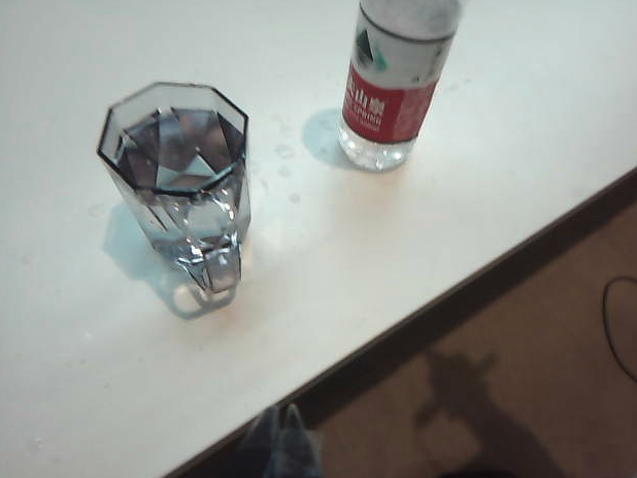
Input: How far does the surface at 549,173 sit from the surface at 621,265?
Output: 115.7 centimetres or so.
Input: How much more depth does the surface at 549,173 have than the surface at 226,227?
Output: 15.9 centimetres.
Input: Which one is less deep in the scene, the surface at 183,376 or the surface at 621,265?
Output: Closer: the surface at 183,376
Input: Based on this photo, what's the distance between the surface at 87,55 and the surface at 226,227?
Output: Around 29.5 centimetres, point to point.
Input: Tell me which of the surface at 87,55 and the surface at 81,411 is more distant from the lens.
Output: It would be the surface at 87,55.
Input: Find out if the surface at 272,455 is farther than 20 centimetres from the camera
Yes or no?
Output: No
Input: Straight-line distance, the surface at 183,376 to the surface at 81,411?
Output: Just about 6.0 centimetres.
